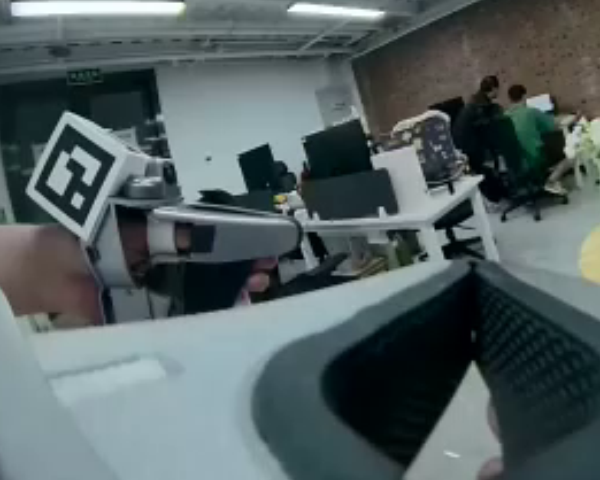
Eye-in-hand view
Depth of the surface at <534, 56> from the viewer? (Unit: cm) Approximately 293 cm
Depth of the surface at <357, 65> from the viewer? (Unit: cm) Approximately 535 cm
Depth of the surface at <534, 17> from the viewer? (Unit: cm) Approximately 271 cm
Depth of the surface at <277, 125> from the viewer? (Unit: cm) Approximately 494 cm
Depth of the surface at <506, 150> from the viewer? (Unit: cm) Approximately 261 cm
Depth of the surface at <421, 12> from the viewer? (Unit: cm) Approximately 390 cm
